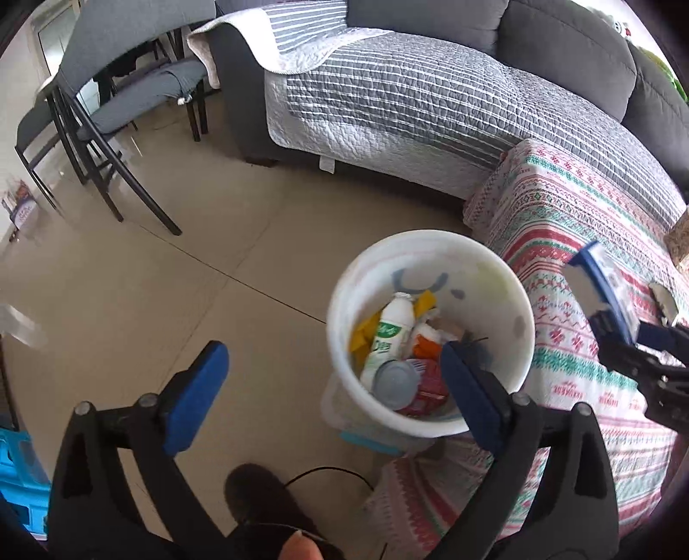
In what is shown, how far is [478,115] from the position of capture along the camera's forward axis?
1.203 ft

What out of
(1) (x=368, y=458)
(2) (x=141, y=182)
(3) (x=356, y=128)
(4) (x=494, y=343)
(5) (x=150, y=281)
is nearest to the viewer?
(4) (x=494, y=343)

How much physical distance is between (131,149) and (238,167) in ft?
3.320

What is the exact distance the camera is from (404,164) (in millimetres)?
544

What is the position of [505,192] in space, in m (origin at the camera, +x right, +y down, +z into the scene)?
(0.274, -0.126, 0.346)

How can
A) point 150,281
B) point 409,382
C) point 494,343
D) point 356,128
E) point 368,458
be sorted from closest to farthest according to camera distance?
point 409,382
point 494,343
point 368,458
point 356,128
point 150,281

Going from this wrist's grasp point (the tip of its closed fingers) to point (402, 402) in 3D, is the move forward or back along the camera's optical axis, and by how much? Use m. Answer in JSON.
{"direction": "forward", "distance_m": 0.079}

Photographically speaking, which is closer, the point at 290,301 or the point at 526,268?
the point at 526,268

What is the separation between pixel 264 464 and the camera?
0.385 metres

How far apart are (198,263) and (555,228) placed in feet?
2.393

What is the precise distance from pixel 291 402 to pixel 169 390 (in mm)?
433

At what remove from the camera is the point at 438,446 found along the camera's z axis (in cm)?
28.5

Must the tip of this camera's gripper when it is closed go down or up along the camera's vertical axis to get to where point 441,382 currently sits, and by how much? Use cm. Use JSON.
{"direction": "down", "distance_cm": 8.1}

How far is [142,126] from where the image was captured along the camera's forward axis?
132.8cm

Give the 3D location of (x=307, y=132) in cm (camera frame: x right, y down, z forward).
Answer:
(-6.2, -33.1, 56.8)

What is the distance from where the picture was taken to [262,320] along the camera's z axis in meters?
0.537

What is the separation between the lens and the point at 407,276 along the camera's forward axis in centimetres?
29.9

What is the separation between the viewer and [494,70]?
42.1cm

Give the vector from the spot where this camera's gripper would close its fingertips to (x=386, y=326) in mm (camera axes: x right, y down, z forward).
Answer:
(56, 24, 141)

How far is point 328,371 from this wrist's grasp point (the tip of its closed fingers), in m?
0.379

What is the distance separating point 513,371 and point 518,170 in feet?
0.998

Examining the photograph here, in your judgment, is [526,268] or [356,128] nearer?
[526,268]

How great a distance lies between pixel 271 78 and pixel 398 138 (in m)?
0.325

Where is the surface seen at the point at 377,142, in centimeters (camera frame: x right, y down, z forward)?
(9.6, -28.2, 52.9)

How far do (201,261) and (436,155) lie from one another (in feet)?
2.022

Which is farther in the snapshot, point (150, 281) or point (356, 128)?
point (150, 281)

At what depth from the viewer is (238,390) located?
46.2cm
